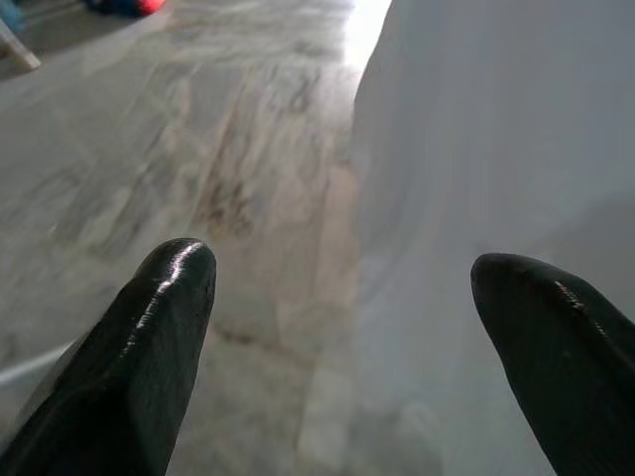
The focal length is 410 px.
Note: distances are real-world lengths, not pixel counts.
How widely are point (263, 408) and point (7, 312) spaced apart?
0.578 metres

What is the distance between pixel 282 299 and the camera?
85.0 centimetres

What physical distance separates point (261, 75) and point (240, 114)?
0.213m

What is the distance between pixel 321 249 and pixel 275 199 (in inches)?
7.35

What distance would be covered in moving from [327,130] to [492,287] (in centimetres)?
112.6

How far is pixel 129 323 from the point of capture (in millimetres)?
63

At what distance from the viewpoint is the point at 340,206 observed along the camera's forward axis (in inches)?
39.29

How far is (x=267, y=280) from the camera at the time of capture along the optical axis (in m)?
0.874

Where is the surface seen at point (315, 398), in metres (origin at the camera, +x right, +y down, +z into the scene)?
(-0.012, 0.294, 0.739)

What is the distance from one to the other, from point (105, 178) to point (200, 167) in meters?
0.242

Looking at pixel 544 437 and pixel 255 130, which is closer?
pixel 544 437

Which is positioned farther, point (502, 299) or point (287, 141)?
point (287, 141)

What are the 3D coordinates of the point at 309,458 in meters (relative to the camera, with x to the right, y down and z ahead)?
(-0.021, 0.373, 0.678)

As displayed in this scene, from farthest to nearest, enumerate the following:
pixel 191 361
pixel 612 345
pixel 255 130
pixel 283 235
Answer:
pixel 255 130 → pixel 283 235 → pixel 191 361 → pixel 612 345

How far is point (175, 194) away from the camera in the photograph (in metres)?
1.006

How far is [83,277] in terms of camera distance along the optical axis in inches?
34.34

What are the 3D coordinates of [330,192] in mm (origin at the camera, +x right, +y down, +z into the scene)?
(24, -115, 1024)

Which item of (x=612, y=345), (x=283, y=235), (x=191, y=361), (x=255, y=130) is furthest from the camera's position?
(x=255, y=130)

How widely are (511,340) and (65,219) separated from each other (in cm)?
108.9

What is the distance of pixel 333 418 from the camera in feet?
2.348

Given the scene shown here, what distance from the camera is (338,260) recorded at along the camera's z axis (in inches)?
35.71

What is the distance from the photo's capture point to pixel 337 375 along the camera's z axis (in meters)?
0.764

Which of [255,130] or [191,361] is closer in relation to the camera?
[191,361]
